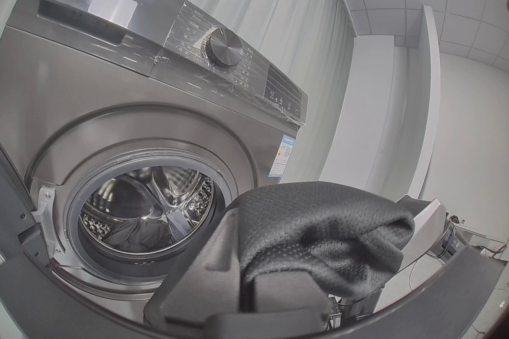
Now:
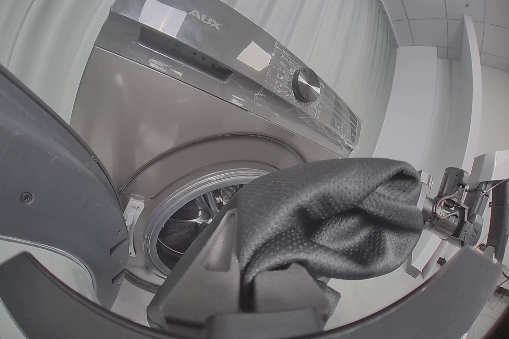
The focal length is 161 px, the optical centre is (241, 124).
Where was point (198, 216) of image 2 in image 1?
[149, 213]
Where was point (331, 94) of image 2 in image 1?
[264, 62]
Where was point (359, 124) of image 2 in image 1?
[305, 100]
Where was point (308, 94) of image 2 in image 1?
[225, 57]
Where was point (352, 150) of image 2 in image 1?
[298, 127]
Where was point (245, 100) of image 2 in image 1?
[144, 64]
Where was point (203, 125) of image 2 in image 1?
[97, 95]
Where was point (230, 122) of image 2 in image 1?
[128, 91]
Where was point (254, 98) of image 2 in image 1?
[154, 61]
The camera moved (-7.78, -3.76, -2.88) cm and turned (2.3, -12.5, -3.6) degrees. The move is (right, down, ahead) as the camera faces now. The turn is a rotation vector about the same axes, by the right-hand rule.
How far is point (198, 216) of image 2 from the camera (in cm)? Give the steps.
Same point in image 1: (149, 213)
Lens distortion: too large to triangulate
Depth by eye ≈ 59.3 cm
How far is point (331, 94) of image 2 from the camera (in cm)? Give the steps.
Same point in image 1: (264, 62)
Lens distortion: too large to triangulate
Depth by eye ≈ 31.5 cm
